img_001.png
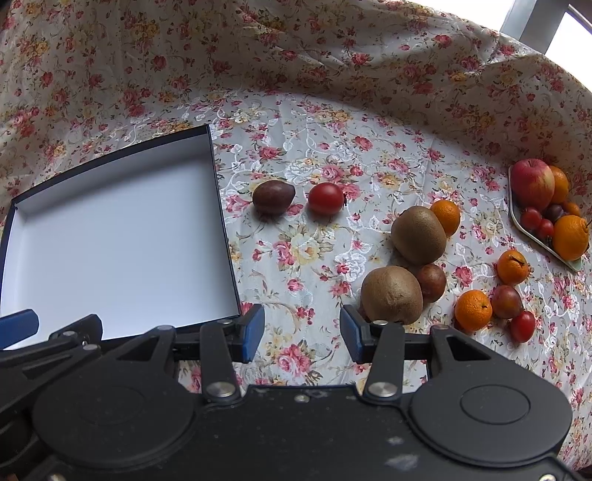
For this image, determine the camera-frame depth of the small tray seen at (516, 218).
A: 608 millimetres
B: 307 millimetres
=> B
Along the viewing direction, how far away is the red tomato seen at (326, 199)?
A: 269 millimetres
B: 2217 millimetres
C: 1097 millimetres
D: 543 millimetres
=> A
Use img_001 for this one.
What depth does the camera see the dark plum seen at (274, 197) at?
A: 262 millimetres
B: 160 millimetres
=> A
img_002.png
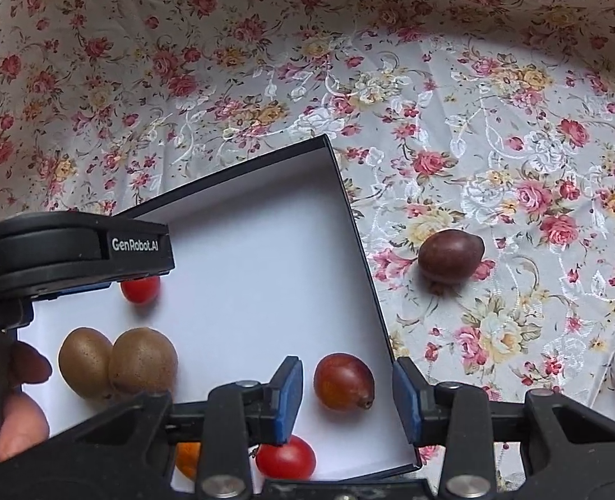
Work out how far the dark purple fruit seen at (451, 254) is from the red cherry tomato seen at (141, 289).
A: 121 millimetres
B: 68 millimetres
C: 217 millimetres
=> C
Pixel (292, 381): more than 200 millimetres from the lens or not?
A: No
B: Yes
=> A
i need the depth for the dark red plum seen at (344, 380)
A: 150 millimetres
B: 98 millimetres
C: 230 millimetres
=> C
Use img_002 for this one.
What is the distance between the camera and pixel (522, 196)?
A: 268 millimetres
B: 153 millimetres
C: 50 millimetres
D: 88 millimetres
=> A
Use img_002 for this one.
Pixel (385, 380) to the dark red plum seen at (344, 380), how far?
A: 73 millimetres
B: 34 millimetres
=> B
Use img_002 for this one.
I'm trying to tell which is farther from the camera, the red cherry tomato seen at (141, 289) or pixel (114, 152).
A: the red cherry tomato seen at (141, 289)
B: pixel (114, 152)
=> B
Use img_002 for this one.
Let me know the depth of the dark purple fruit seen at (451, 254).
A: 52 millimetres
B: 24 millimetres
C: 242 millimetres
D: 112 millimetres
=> C
